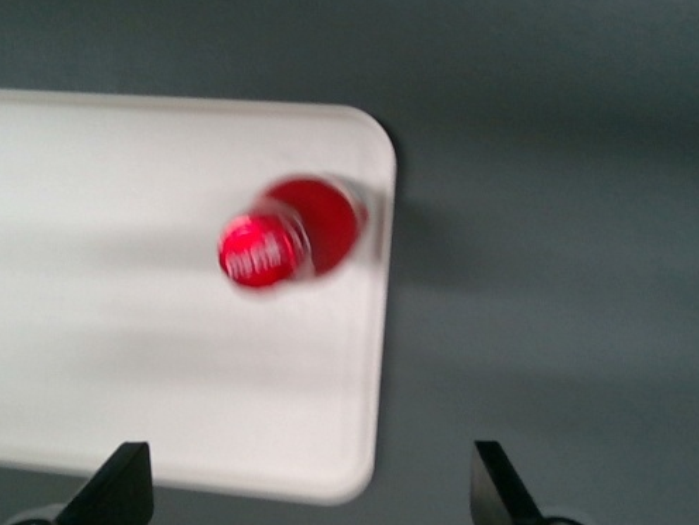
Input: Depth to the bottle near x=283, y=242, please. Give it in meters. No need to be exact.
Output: 0.19 m
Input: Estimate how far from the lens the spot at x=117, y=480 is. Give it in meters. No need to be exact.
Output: 0.12 m
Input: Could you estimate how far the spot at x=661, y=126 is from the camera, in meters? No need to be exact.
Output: 0.34 m
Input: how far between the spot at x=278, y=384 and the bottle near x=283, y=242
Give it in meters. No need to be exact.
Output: 0.21 m
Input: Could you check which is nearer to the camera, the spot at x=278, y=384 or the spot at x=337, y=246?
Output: The spot at x=337, y=246
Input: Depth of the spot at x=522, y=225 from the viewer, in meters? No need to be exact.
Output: 0.35 m
